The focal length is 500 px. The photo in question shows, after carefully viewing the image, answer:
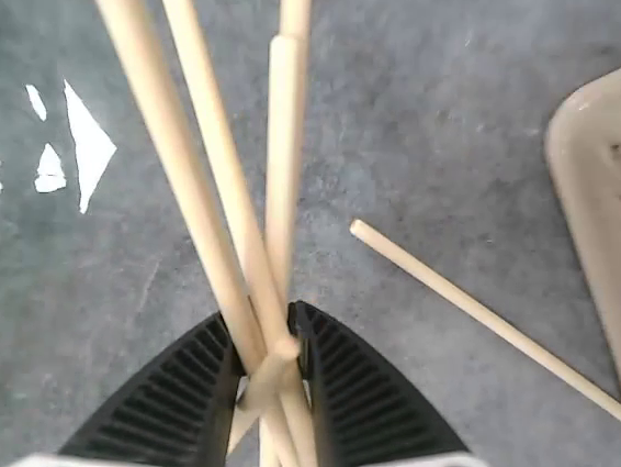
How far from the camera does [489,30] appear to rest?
0.560 feet

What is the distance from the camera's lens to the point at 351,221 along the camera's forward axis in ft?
0.612

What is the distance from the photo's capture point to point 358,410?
9.2cm

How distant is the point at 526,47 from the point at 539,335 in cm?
11.1

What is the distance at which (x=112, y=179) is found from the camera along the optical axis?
0.580 ft

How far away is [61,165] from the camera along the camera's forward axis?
174 mm

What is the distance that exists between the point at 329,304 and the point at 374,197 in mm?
46

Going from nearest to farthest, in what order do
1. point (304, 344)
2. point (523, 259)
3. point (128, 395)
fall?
point (128, 395) → point (304, 344) → point (523, 259)

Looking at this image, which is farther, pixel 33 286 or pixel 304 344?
pixel 33 286

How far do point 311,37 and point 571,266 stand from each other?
131 mm

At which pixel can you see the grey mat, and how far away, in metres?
(446, 100), 0.176 metres

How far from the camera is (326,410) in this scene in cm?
9.3

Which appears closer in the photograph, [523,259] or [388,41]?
[388,41]

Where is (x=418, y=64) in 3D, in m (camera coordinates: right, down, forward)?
(0.037, -0.058, 0.172)

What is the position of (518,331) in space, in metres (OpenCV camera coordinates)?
(0.083, 0.039, 0.203)

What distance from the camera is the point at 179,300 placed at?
19.2 cm

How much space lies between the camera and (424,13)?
0.551ft

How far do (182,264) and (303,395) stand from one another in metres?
0.083
